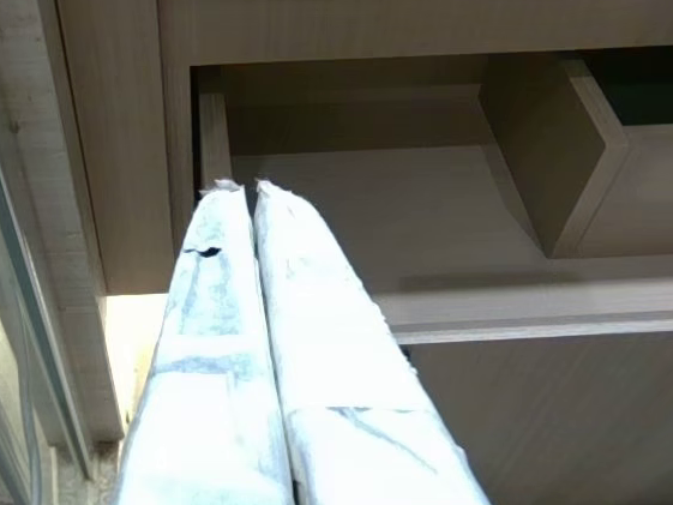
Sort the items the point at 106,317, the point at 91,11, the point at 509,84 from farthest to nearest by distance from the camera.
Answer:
the point at 509,84 → the point at 106,317 → the point at 91,11

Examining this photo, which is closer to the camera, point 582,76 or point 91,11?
point 91,11

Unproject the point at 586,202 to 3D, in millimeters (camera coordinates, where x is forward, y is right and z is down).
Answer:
(601, 173, -36)

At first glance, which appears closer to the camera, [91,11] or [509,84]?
[91,11]

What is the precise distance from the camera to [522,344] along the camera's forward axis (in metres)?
0.33

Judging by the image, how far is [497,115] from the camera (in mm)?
721

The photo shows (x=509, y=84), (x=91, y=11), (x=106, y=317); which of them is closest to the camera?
(x=91, y=11)

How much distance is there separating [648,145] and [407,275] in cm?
18.4

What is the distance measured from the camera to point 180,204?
57.2 centimetres

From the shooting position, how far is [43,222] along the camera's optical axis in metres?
0.49

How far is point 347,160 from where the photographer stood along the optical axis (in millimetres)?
699

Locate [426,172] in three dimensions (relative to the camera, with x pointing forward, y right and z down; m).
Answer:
(0.699, 0.073, -0.069)

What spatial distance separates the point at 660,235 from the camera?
0.65 m

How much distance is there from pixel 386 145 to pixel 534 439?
0.37 m

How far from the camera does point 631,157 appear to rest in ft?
1.90

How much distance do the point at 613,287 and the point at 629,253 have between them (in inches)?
1.42

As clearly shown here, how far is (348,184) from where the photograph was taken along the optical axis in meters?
0.68

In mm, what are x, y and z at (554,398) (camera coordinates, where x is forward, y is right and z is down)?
(371, 94, 65)

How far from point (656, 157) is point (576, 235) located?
0.08 metres

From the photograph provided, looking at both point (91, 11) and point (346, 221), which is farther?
point (346, 221)

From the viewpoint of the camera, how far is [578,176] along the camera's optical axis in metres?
0.59

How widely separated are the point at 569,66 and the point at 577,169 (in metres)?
0.08

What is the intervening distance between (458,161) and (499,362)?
39.5 cm
